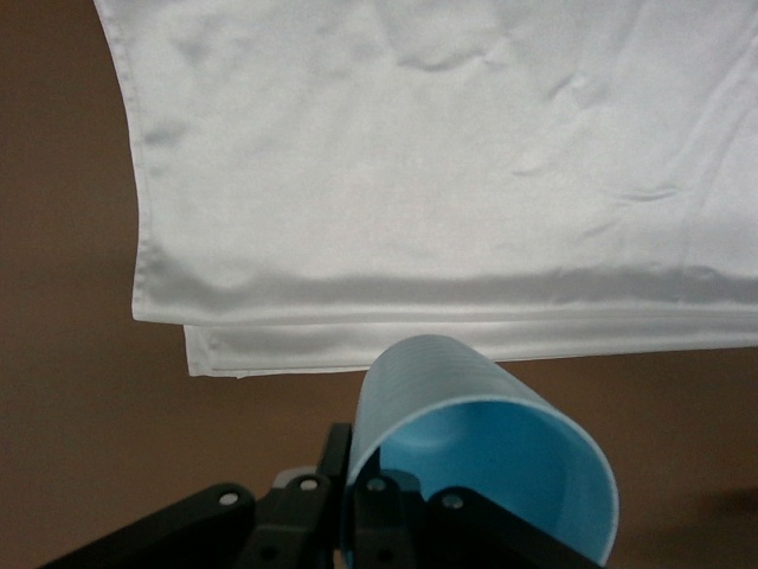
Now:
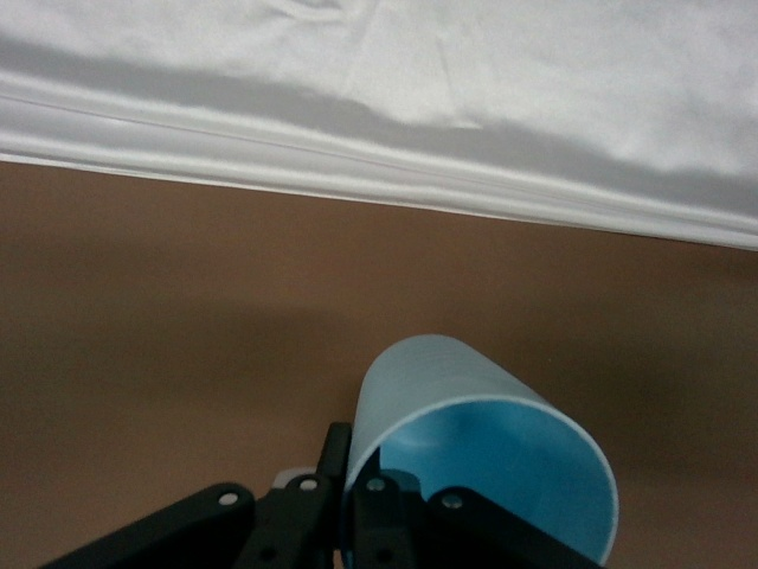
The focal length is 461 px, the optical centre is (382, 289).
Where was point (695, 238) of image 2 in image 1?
out of view
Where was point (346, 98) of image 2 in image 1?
[693, 266]
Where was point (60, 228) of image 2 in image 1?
hidden
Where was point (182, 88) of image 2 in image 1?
[547, 285]
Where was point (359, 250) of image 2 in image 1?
[714, 391]
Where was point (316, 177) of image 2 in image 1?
[673, 337]
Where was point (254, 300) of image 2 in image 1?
[618, 446]
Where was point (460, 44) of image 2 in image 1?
out of view
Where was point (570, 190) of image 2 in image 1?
out of view
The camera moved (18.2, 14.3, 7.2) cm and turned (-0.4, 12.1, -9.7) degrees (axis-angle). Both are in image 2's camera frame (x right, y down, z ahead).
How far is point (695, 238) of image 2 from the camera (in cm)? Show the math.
Same point in image 1: out of view, so can't triangulate
Depth ≈ 34.4 cm
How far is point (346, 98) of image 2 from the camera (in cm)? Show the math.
Same point in image 1: (693, 266)
Lens distortion: small
Without the rotation = (693, 266) rotated by (0.4, -12.1, 9.7) degrees = (567, 305)
Shift in x = 567 - 346 = 221 px
Pixels from centre = 567 - 382 = 185 px
Depth = (focal length · move right - pixels from centre · move ahead) / shift = (461 · 18.2 - 185 · 7.2) / 221 = (8390.2 - 1332) / 221 = 7058.2 / 221 = 31.9 cm
